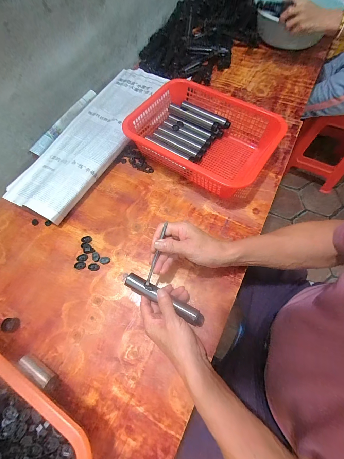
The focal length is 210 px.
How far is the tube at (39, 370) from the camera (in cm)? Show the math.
Endpoints: (20, 358), (52, 387)
Actual span ≈ 7.5 cm
Span in the image = sqrt((52 - 20)^2 + (387 - 358)^2) = 43 px
Distance = focal length * actual span / span in the image = 210 * 7.5 / 43 = 36.6 cm
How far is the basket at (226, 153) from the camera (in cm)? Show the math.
Endpoints: (146, 99), (264, 166)
Actual span ≈ 34.9 cm
Span in the image = sqrt((264 - 146)^2 + (166 - 99)^2) = 136 px
Distance = focal length * actual span / span in the image = 210 * 34.9 / 136 = 53.9 cm
